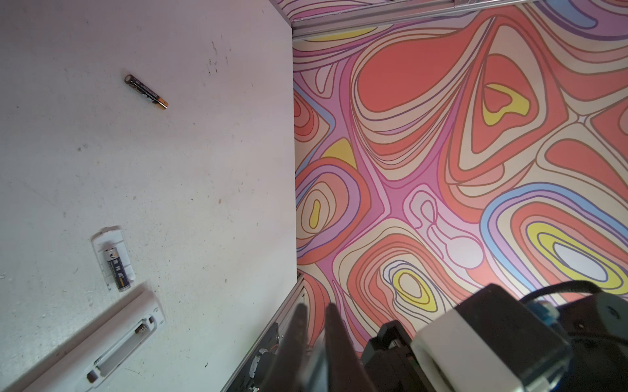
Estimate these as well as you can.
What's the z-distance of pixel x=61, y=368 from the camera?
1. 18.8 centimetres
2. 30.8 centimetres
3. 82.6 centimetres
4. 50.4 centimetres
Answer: 1.
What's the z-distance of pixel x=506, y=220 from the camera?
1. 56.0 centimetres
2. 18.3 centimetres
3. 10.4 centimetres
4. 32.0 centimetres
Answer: 1.
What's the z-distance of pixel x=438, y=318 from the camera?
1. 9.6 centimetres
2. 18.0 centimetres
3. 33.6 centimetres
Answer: 1.
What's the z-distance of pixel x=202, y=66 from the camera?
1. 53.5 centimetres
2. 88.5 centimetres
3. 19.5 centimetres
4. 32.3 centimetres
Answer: 4.
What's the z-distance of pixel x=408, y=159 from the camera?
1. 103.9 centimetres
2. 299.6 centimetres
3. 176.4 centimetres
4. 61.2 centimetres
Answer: 4.
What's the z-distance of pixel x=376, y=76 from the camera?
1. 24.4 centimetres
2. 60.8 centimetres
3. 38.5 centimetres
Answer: 2.
